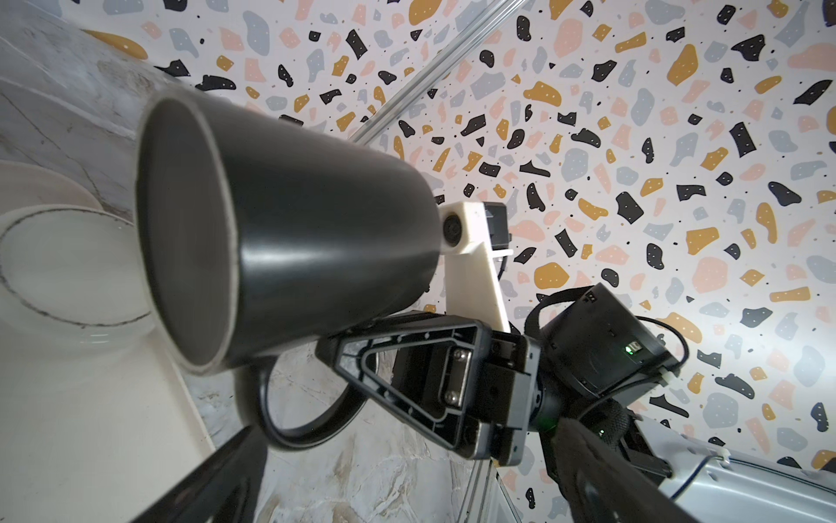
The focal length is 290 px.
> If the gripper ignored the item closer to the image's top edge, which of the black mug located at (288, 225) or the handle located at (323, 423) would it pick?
the handle
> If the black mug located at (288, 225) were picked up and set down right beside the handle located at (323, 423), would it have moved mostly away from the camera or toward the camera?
away from the camera
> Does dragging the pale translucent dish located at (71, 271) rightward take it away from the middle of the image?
no
